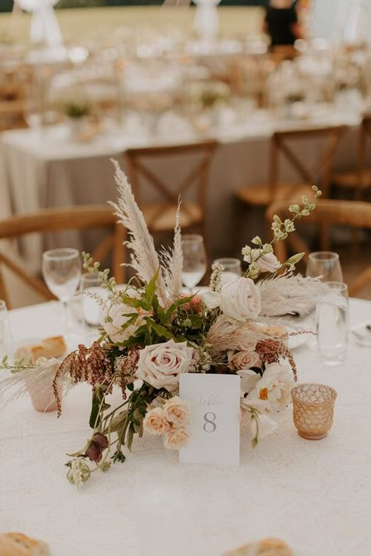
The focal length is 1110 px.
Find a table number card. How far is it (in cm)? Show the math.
Position in the image: (211, 418)
Endpoints: (210, 374), (214, 463)
Size in pixels = √((214 − 210)² + (463 − 374)²) = 89 px
True size ≈ 14.1 cm
Distance from the camera = focal length × true size ÷ size in pixels = 1110 × 14.1 ÷ 89 = 175.9 cm
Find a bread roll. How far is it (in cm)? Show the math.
Position in the image: (42, 349)
Endpoints: (16, 356), (65, 344)
Size in pixels = √((65 − 16)² + (356 − 344)²) = 50 px
True size ≈ 9.9 cm
Distance from the camera = focal length × true size ÷ size in pixels = 1110 × 9.9 ÷ 50 = 219.8 cm
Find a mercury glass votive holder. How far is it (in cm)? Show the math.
Position in the image: (313, 409)
Endpoints: (313, 382), (313, 439)
Size in pixels = 439 − 382 = 57 px
True size ≈ 9.4 cm
Distance from the camera = focal length × true size ÷ size in pixels = 1110 × 9.4 ÷ 57 = 183.1 cm
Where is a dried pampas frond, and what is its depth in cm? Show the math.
Position in the image: (137, 234)
Endpoints: (112, 159), (163, 304)
Size in pixels = √((163 − 112)² + (304 − 159)²) = 154 px
True size ≈ 25.1 cm
Distance from the camera = focal length × true size ÷ size in pixels = 1110 × 25.1 ÷ 154 = 180.9 cm
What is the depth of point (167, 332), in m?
1.763
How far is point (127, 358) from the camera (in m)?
1.778
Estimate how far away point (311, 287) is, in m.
1.759
